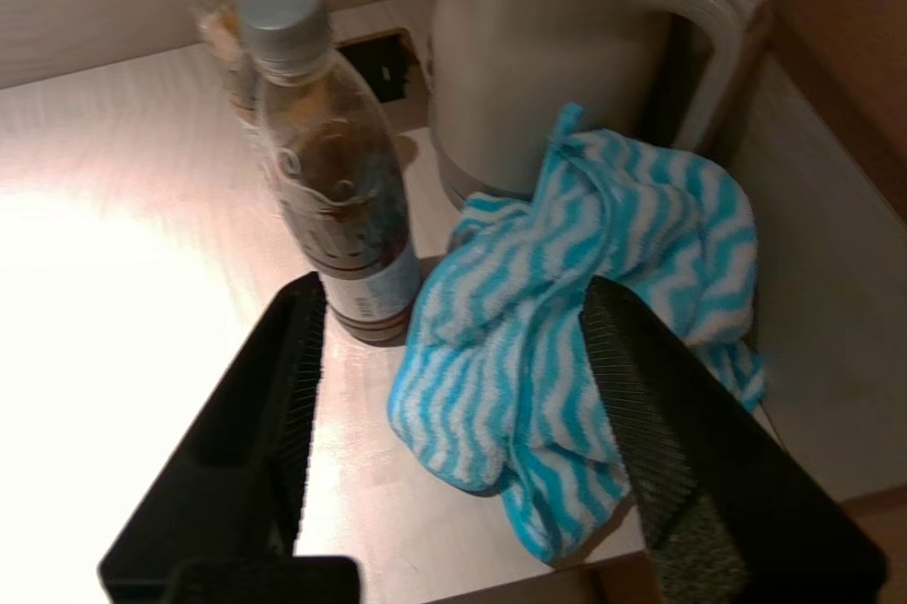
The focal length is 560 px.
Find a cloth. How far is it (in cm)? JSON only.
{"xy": [637, 216], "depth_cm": 24.4}
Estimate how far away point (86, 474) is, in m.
0.373
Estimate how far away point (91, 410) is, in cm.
39.4
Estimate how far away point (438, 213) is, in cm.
43.6
